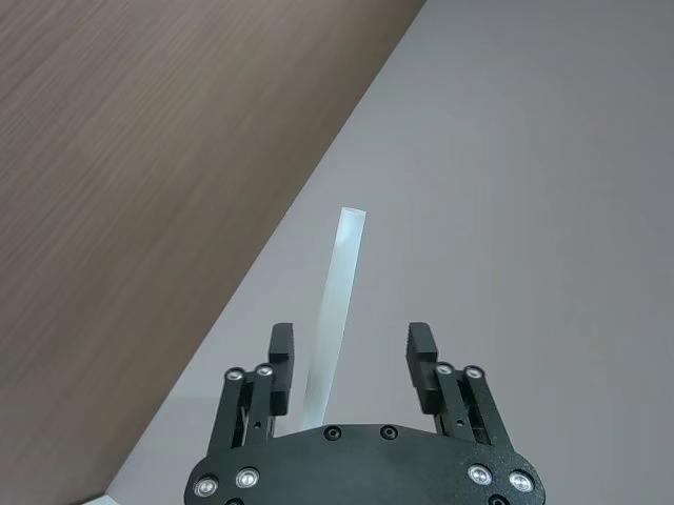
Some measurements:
Say whether point column 397, row 459 is located less than 5 centimetres from the camera that shot this. True or false? False.
How far is point column 547, row 308 away from point column 397, row 459? Roughly is fine. Spell it out. Sixty-five centimetres.
Looking at this photo, is point column 329, row 175 farther from the camera than point column 524, row 290? True or false? True.
Measured from the camera, is point column 60, row 100 farther than point column 547, row 308? True or false? False.
What's the camera's distance to point column 433, row 91? Roughly is fine. Spell it out. Eighty-five centimetres.
What depth does the camera see point column 343, row 130 at? Roughly is fine. Spell it out. Eighty-seven centimetres.
